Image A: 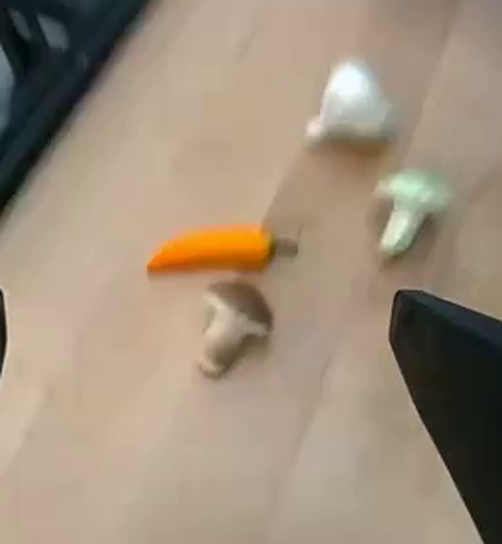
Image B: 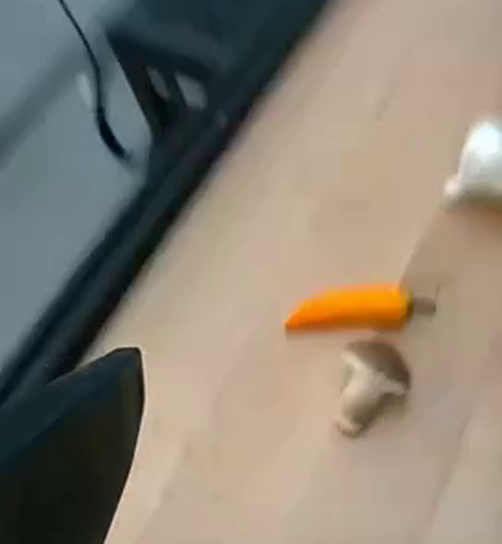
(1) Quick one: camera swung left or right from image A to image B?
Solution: Left.
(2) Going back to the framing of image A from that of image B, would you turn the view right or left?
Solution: Right.
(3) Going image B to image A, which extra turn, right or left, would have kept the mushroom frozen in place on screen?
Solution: Left.
